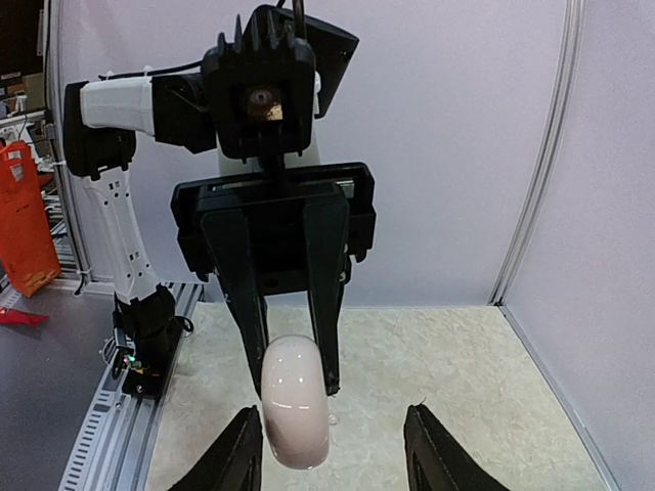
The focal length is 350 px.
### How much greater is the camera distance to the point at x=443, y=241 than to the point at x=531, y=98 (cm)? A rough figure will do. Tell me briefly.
It's 15 cm deeper.

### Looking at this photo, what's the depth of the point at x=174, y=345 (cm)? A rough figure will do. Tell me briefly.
Depth: 57 cm.

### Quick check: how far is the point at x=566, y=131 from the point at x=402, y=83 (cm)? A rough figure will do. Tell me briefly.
It's about 37 cm.

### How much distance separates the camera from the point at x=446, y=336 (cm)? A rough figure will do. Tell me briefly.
Looks like 68 cm.

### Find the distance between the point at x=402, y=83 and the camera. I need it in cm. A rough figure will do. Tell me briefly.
Somewhere near 57 cm.

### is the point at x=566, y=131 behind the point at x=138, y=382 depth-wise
yes

